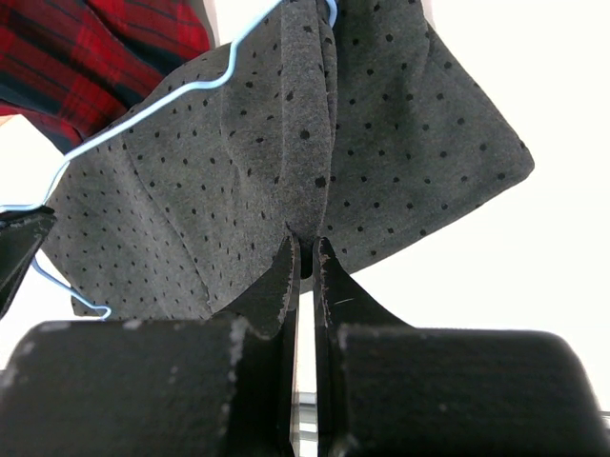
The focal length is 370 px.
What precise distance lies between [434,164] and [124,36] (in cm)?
27.0

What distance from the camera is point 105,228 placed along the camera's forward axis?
1.081 feet

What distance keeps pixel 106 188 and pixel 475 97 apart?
29.4cm

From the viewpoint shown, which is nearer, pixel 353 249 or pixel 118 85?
pixel 353 249

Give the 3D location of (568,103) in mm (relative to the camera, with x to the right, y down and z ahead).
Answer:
(164, -69, 243)

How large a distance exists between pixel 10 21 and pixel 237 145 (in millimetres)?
198

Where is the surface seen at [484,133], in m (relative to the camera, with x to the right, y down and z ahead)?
(0.101, -0.046, 0.224)

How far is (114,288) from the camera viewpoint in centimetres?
34.5

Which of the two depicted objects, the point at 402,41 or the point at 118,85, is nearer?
the point at 402,41

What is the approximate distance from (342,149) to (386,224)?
0.189ft

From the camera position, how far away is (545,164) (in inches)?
9.91

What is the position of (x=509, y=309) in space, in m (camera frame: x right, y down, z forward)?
(0.144, 0.073, 0.272)

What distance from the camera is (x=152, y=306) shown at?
13.18 inches

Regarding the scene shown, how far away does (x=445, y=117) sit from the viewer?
0.231m

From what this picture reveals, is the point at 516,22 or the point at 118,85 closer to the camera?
the point at 516,22

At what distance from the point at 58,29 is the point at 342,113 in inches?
9.59

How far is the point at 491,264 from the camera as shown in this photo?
0.274 metres

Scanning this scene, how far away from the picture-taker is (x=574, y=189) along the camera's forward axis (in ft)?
0.809

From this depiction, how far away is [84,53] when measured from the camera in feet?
1.026

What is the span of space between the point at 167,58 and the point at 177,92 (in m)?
0.062

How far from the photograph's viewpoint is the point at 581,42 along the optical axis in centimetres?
23.6
